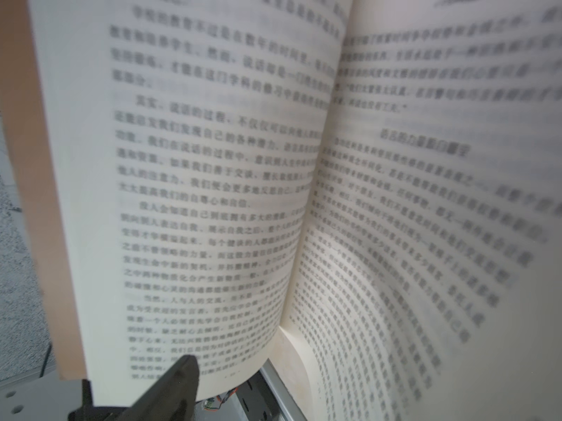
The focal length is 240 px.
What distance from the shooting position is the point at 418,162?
0.296 ft

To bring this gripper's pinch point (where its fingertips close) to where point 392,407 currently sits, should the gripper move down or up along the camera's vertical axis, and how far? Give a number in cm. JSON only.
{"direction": "down", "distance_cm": 4.2}

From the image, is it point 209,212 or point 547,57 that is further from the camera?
point 209,212

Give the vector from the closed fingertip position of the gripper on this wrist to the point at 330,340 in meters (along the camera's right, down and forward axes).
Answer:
(0.023, 0.025, 0.058)

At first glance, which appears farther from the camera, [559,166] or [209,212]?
[209,212]

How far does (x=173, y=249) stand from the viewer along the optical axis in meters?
0.102

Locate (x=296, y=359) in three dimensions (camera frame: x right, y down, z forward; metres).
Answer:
(0.013, 0.115, 0.190)

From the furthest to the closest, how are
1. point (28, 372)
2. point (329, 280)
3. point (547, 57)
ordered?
point (28, 372) → point (329, 280) → point (547, 57)

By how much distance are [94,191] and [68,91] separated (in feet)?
0.104

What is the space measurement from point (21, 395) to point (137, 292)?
18.3 cm

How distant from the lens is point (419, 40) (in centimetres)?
8.3

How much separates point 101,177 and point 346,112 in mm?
104

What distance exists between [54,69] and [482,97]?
13.6 cm

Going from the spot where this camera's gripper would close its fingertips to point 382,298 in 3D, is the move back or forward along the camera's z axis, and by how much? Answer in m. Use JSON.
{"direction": "forward", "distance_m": 0.022}

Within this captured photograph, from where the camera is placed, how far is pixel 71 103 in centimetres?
8.3

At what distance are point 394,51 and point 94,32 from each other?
10.1 cm

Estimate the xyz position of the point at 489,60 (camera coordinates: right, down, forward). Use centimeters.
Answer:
(6.4, -4.3, 7.1)

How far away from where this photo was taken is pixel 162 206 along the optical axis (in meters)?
0.095

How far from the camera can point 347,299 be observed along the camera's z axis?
133 mm

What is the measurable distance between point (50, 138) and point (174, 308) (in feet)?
0.254

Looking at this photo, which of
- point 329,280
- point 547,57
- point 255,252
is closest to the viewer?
point 547,57

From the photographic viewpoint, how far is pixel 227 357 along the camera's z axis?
0.439 feet

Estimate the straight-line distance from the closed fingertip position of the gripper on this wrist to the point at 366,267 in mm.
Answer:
52

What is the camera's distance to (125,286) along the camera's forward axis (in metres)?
0.107

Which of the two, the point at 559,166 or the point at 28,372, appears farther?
the point at 28,372

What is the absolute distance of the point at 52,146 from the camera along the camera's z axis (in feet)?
0.290

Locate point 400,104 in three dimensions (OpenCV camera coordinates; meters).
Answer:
(0.047, -0.038, 0.091)
